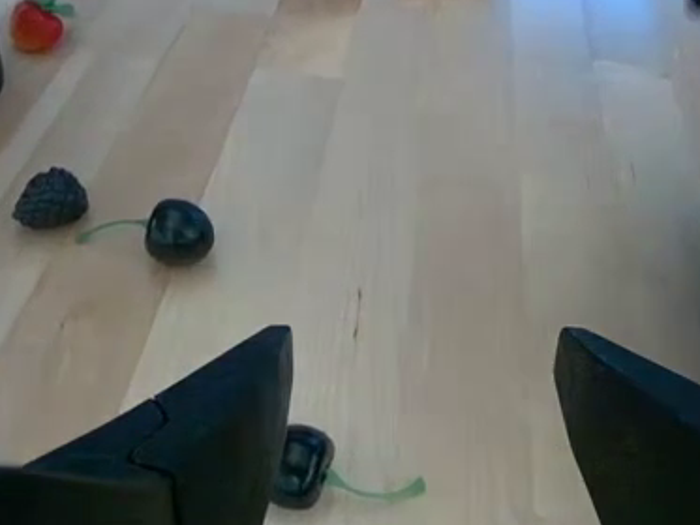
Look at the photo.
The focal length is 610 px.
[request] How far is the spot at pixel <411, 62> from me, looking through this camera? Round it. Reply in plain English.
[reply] Roughly 33 cm.
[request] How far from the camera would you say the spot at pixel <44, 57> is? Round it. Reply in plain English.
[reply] Its depth is about 31 cm.
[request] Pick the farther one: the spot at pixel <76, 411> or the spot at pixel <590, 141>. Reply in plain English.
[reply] The spot at pixel <590, 141> is the farther one.
